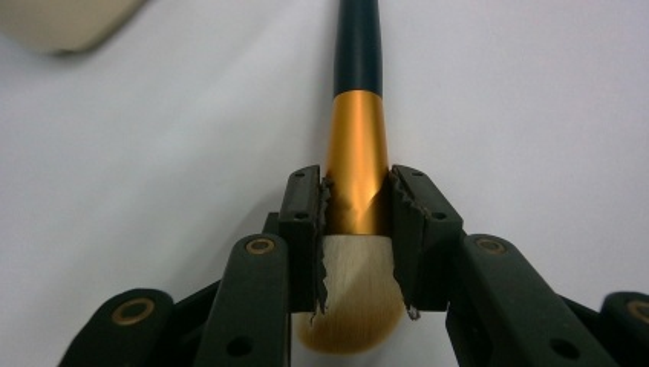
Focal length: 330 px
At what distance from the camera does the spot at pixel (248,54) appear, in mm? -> Estimated at 135 mm.
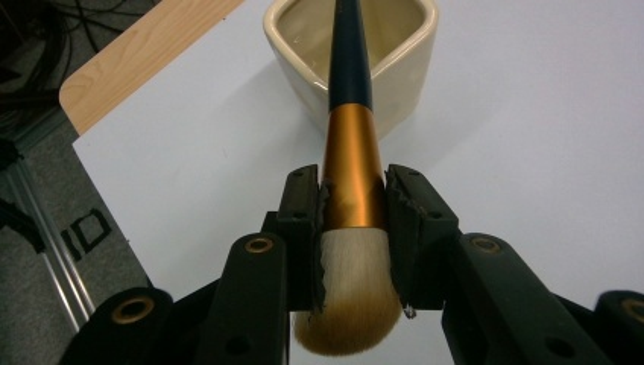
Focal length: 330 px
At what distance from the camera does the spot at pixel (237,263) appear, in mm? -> Estimated at 67 mm.
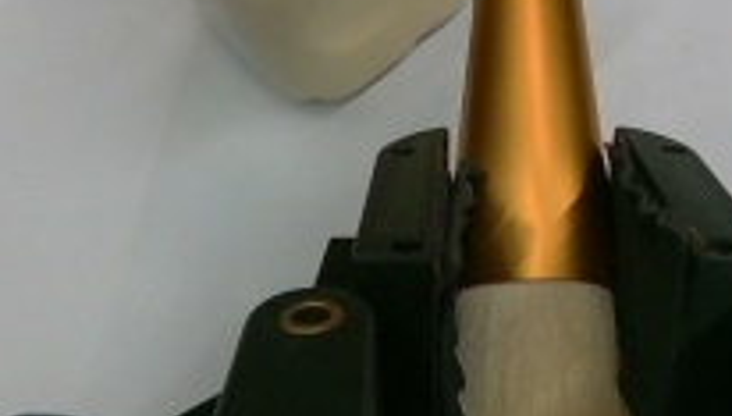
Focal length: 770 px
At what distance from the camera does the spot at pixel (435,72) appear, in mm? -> Estimated at 248 mm.
